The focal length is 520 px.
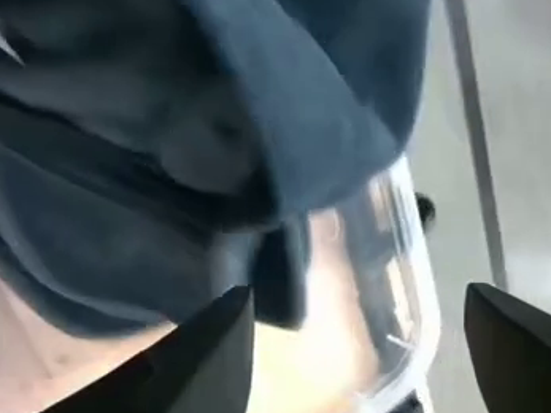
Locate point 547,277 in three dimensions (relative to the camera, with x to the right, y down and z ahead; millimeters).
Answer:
(1083, 281, 1955)

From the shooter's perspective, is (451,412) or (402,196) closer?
(402,196)

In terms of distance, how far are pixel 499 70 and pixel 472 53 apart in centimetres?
14.6

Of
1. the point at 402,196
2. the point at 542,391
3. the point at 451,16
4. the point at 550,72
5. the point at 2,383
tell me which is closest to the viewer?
the point at 542,391

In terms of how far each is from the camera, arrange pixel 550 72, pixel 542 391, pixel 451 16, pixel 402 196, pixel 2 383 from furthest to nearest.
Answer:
1. pixel 550 72
2. pixel 451 16
3. pixel 402 196
4. pixel 2 383
5. pixel 542 391

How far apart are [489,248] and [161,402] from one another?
1888mm

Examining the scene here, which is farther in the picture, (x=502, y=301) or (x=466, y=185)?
(x=466, y=185)

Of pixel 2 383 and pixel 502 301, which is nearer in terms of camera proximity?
pixel 502 301

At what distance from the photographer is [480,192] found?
172.7cm

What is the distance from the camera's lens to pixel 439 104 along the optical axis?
1599 millimetres

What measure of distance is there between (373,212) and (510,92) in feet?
5.201

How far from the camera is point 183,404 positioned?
63 millimetres

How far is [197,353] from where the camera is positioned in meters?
0.074

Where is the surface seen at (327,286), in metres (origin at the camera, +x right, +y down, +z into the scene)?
(0.040, 0.061, 0.388)

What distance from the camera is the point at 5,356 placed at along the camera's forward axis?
11.43 inches

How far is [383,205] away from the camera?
401mm

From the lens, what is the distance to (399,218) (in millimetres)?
404

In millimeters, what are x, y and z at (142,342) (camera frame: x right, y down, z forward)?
(-82, 85, 327)

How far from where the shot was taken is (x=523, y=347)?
79mm

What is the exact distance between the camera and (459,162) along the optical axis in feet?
5.476

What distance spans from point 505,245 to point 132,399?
1956 millimetres

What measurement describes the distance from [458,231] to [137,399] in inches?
68.97

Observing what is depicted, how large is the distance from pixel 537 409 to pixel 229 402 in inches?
1.90
